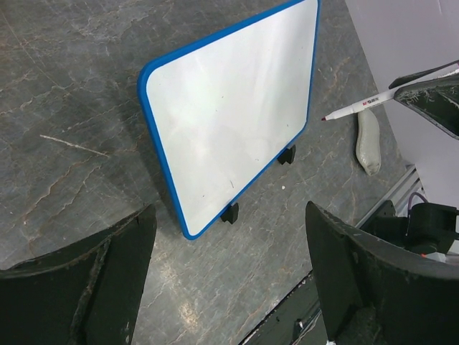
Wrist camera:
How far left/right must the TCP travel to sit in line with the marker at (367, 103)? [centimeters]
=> right: 13.9 centimeters
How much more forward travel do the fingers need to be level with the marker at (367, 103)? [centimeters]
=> ~15.5 centimeters
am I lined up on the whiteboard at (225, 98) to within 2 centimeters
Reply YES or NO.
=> NO
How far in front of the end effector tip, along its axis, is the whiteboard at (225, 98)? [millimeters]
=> ~161 millimeters
